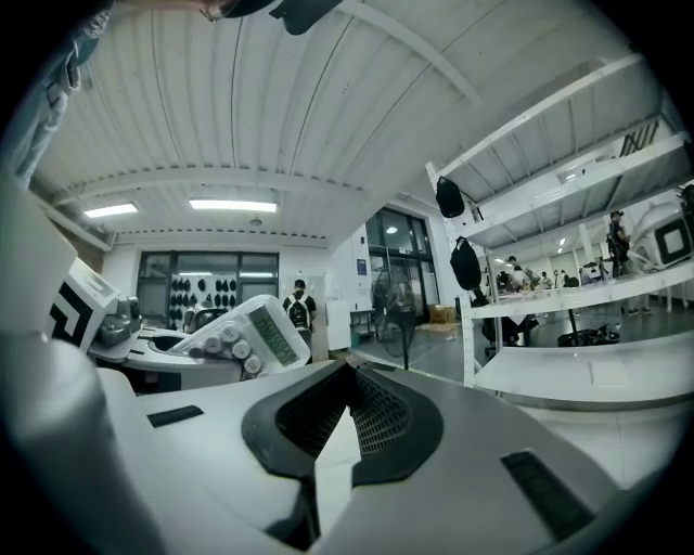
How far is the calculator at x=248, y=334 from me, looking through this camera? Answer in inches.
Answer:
5.5
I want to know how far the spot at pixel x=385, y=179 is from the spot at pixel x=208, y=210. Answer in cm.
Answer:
293.6
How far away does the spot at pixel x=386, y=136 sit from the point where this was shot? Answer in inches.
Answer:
56.4
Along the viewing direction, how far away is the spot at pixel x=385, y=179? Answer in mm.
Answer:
2036
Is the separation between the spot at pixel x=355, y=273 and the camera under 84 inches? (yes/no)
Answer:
No.
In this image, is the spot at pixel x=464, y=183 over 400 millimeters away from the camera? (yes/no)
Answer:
Yes.
